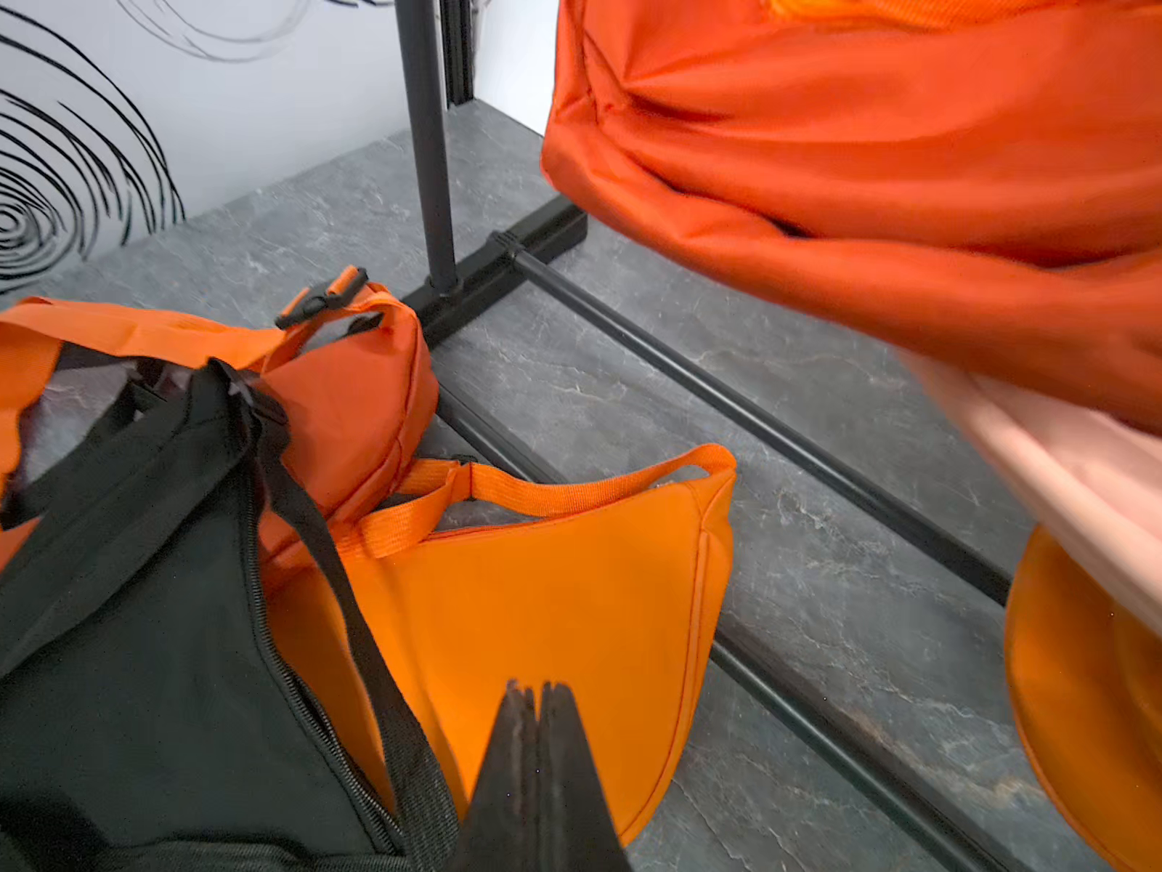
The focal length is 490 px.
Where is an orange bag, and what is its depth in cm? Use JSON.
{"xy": [582, 597], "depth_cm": 26.5}
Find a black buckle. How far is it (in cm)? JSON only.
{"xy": [315, 304], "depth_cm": 33.2}
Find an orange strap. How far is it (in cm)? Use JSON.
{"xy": [451, 482], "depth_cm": 32.1}
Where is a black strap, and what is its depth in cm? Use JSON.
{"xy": [412, 767], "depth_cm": 22.7}
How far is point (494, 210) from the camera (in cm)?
54.0
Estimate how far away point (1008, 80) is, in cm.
12.2
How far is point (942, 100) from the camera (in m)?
0.130
